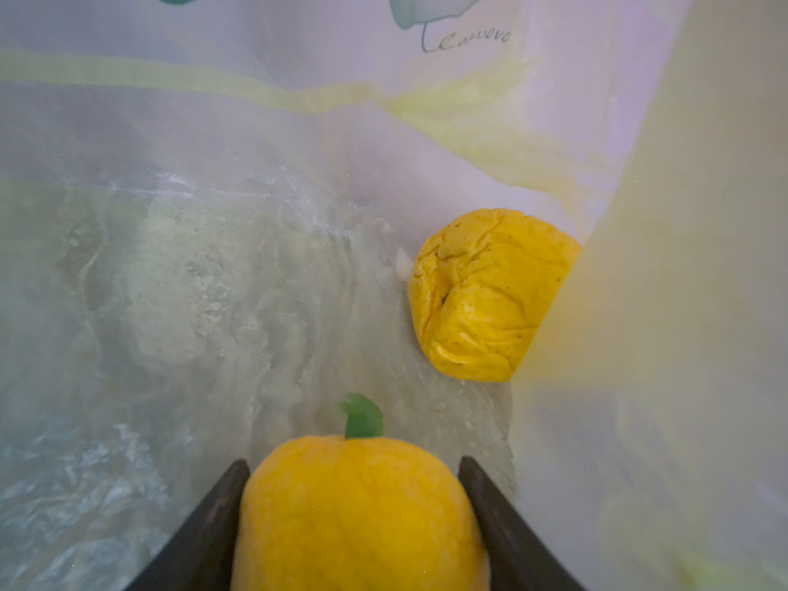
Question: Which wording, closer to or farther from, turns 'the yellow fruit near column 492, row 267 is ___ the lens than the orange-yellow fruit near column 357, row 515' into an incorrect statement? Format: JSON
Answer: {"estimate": "closer to"}

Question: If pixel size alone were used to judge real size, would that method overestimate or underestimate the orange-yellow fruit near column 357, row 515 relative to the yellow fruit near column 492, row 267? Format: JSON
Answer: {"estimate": "overestimate"}

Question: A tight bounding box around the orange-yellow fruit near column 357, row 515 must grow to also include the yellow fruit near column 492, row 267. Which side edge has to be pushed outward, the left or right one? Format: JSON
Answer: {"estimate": "right"}

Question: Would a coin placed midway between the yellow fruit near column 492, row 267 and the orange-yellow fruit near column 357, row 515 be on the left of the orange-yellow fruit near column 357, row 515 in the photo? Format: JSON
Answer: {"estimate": "no"}

